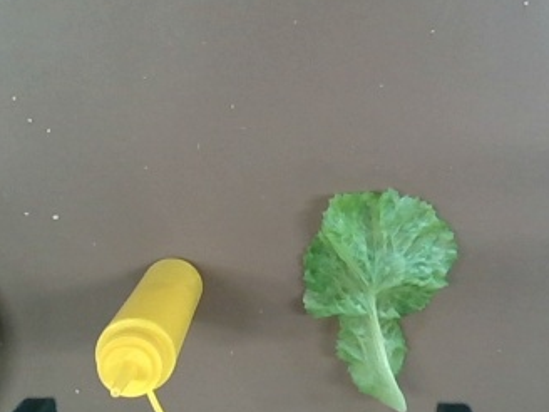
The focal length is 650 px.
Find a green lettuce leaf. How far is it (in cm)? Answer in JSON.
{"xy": [382, 253], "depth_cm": 49.8}
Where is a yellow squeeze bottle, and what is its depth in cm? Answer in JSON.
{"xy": [136, 350], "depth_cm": 36.7}
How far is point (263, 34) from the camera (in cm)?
48.4
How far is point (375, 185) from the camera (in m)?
0.506
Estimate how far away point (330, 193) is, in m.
0.507
